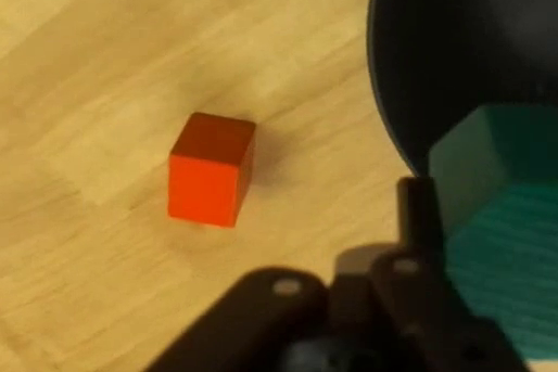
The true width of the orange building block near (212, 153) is 31 millimetres.
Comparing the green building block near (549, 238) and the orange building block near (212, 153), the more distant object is the orange building block.
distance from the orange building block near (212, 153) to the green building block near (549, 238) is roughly 200 millimetres
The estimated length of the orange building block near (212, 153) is 44 millimetres.
